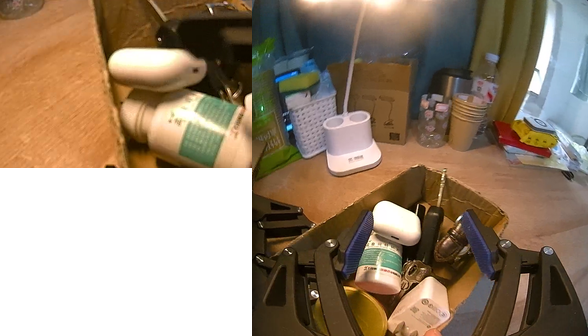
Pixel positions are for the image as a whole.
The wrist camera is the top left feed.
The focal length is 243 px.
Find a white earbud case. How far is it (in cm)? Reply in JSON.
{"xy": [154, 67], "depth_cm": 11.5}
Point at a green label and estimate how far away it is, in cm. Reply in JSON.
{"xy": [195, 130], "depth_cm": 11.4}
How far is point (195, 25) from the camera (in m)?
0.084
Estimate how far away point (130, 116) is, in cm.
13.8
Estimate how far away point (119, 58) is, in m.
0.123
